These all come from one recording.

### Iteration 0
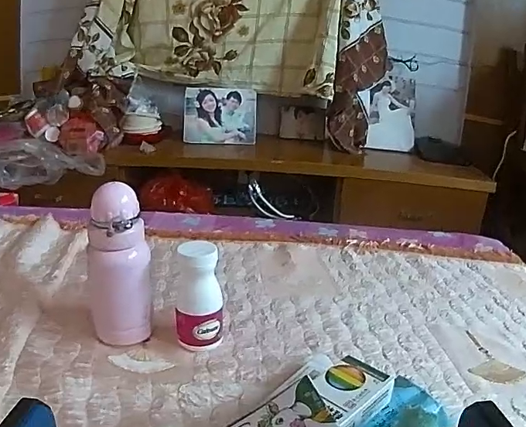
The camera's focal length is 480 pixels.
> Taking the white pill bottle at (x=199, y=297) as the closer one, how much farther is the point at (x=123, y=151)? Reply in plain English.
The gap is 1.05m.
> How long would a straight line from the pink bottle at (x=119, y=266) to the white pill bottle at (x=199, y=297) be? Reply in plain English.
Straight line: 0.08m.
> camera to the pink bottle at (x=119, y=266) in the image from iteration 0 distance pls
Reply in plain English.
Roughly 0.45m from the viewpoint.

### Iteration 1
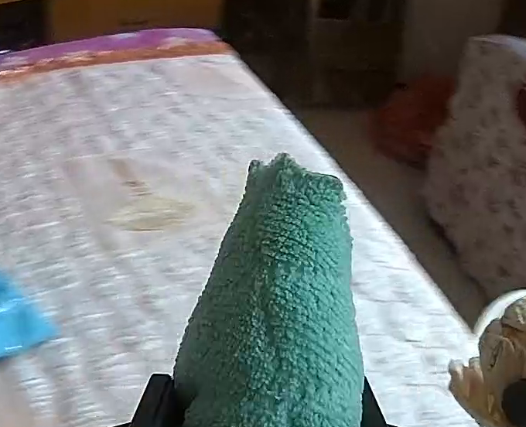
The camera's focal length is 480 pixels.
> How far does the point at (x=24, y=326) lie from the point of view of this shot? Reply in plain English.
Close to 0.26m.
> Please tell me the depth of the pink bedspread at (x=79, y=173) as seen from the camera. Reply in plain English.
It's roughly 0.41m from the lens.
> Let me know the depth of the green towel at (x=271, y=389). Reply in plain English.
It's 0.09m away.
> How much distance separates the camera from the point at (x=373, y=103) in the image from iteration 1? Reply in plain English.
Roughly 1.56m from the viewpoint.

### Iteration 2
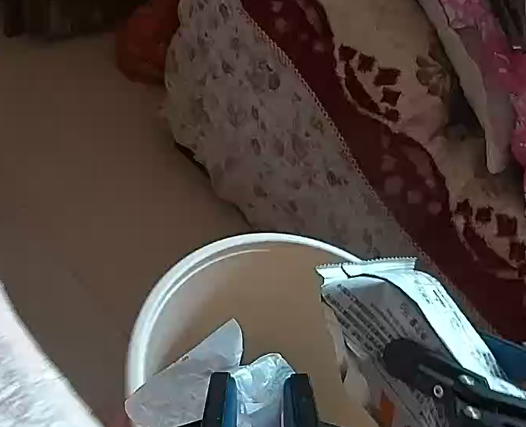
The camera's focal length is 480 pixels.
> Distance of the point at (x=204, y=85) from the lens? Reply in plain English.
It's 0.85m away.
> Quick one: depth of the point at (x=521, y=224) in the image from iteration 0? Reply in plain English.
The depth is 1.57m.

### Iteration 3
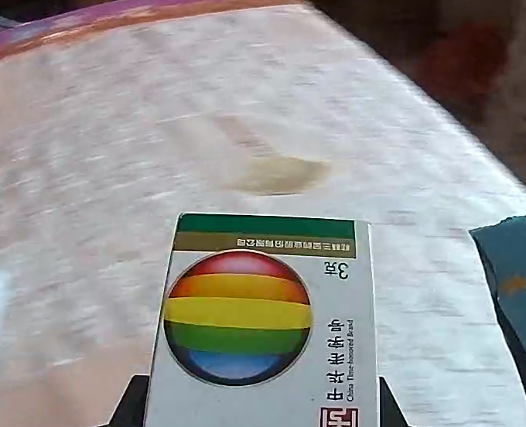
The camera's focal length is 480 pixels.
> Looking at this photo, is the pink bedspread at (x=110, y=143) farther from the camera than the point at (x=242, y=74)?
no
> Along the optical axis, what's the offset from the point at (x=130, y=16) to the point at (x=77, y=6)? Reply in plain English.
Roughly 0.61m farther from the camera.
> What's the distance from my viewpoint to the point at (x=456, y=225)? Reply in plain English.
0.32m, roughly.
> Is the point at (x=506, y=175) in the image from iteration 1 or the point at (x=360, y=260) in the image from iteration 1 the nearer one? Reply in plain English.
The point at (x=360, y=260) in the image from iteration 1 is nearer the lens.
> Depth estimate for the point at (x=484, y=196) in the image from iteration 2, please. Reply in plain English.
I'd say 0.54m.
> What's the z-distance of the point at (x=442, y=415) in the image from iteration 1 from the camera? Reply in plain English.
Somewhere near 0.27m.
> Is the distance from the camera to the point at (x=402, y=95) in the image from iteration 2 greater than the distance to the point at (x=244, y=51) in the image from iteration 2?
no
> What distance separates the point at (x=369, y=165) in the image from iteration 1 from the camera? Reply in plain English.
Its depth is about 1.30m.
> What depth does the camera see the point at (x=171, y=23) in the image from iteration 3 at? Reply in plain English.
It's roughly 0.53m from the lens.
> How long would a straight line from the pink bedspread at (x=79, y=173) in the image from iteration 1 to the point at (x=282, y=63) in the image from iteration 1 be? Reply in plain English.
Around 1.19m, point to point.
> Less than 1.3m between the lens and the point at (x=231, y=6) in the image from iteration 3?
yes
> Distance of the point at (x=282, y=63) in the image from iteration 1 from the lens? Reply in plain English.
Approximately 1.49m.
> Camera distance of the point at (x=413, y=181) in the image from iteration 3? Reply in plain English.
0.35m, roughly.
